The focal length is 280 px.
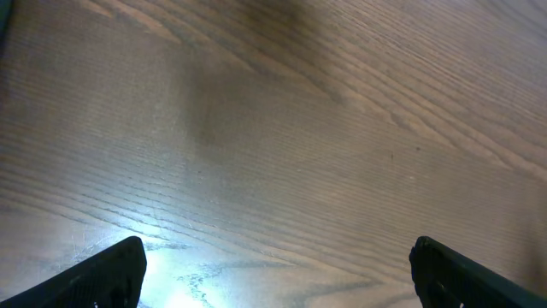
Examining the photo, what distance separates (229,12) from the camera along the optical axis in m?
0.268

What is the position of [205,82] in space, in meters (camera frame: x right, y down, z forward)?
(-0.066, -0.068, 0.263)

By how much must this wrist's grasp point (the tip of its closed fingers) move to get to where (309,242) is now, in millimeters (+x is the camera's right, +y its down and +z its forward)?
(38, 60, 201)

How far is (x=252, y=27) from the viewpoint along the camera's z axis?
275 mm

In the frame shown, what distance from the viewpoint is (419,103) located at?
1.100 feet

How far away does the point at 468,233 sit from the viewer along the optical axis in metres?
0.362

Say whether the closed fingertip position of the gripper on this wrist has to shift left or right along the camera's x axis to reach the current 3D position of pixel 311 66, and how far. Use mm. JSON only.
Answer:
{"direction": "right", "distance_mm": 39}

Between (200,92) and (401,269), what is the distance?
304 millimetres

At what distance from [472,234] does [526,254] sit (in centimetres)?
11.1

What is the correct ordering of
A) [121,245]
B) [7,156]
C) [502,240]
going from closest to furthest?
1. [121,245]
2. [7,156]
3. [502,240]

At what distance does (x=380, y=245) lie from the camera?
323mm

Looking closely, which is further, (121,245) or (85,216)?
(85,216)

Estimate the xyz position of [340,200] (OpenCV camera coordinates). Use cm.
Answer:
(7.2, 5.1, 30.6)

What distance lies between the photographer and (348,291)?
1.022 feet

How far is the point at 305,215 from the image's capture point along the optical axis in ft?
0.967

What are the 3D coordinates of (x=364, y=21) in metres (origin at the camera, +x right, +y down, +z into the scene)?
(0.100, -0.150, 0.311)

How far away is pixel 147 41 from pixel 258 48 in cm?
10.3

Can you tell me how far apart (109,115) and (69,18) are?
0.283 ft

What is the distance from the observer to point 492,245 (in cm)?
37.4

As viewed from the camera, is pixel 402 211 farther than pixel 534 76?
No

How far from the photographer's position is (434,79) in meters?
0.342

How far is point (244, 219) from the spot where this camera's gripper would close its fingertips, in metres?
0.185

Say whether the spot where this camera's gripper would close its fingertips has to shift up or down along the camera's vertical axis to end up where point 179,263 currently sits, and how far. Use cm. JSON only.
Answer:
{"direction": "down", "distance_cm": 6.8}

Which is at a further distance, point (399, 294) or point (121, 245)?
point (399, 294)

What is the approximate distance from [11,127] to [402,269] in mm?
414

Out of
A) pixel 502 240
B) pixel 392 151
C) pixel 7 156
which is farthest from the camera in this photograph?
pixel 502 240

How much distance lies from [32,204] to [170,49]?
173 mm
